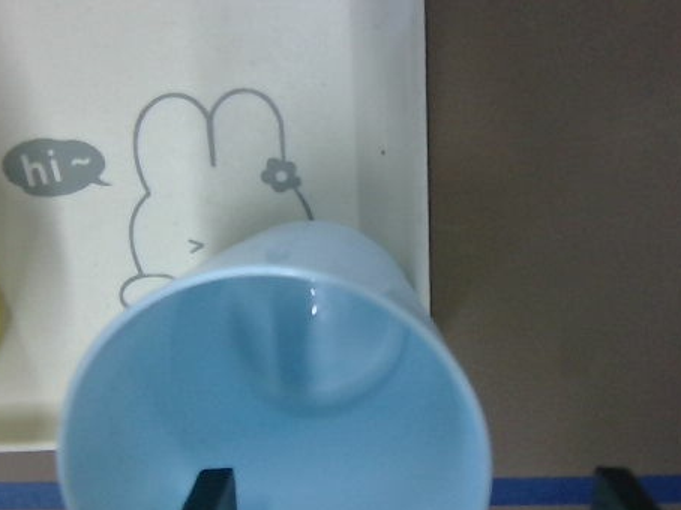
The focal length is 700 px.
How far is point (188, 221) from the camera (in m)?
0.198
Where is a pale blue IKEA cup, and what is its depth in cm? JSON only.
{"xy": [273, 437], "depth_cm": 18.2}
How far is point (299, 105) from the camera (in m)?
0.191
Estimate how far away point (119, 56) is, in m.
0.188
